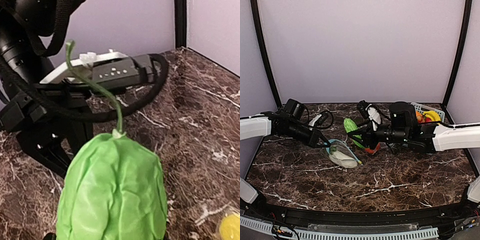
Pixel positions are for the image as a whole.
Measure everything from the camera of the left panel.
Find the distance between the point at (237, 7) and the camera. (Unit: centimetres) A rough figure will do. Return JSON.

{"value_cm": 53}

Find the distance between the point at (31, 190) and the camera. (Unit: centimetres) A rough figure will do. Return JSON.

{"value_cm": 39}

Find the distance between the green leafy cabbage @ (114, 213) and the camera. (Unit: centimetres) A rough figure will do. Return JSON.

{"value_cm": 7}

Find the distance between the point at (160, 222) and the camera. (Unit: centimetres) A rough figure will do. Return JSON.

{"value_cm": 8}

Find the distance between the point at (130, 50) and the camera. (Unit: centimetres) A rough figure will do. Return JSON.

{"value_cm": 74}

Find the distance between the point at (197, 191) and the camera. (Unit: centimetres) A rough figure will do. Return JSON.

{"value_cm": 36}

